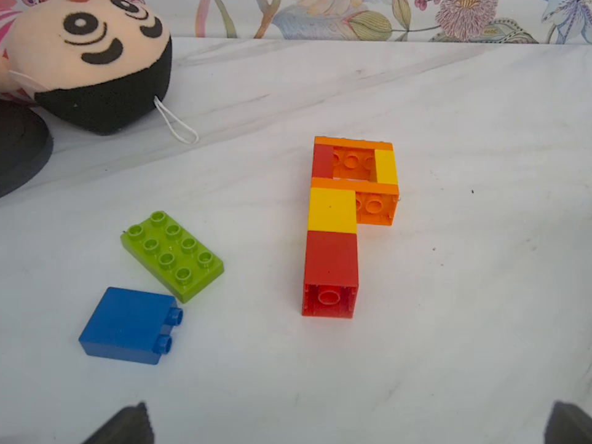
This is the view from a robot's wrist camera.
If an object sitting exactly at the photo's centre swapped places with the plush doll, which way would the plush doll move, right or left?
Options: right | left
right
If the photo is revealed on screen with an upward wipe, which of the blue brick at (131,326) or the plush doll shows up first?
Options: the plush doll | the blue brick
the blue brick
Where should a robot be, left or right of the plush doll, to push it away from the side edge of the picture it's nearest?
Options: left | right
left
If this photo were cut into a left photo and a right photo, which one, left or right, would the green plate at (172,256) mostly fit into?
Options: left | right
left
